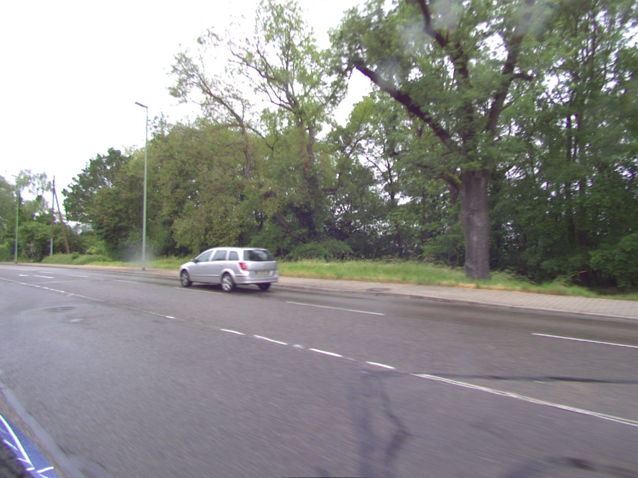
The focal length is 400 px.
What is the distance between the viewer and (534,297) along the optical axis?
34.9 feet

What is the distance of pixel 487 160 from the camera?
14385 mm

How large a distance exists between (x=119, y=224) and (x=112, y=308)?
39.1 m

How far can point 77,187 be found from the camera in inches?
2010

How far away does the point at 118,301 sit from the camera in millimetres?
11416

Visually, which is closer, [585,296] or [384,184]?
[585,296]

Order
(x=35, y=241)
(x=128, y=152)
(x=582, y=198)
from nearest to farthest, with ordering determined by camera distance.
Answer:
(x=582, y=198) < (x=35, y=241) < (x=128, y=152)

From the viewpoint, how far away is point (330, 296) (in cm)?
1256

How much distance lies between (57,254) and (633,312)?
188 ft

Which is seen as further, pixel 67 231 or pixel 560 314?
pixel 67 231

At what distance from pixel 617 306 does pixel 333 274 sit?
34.6ft

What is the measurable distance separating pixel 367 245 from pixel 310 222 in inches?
862

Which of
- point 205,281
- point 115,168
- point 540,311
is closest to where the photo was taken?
point 540,311

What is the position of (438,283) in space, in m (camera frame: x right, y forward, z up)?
(4.11, 13.64, -1.49)

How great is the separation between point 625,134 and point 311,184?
782 inches

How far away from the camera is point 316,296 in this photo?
42.5ft

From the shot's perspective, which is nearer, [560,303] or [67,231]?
[560,303]

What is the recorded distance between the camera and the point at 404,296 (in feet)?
38.5

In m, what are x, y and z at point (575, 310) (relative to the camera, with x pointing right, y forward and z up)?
(5.81, 8.89, -1.59)

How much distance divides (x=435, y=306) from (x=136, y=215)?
44.9 metres

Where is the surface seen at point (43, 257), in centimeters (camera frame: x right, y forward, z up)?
(-3458, 5087, -220)

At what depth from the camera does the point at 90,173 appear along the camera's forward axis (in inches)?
2029

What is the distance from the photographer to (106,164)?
5177cm
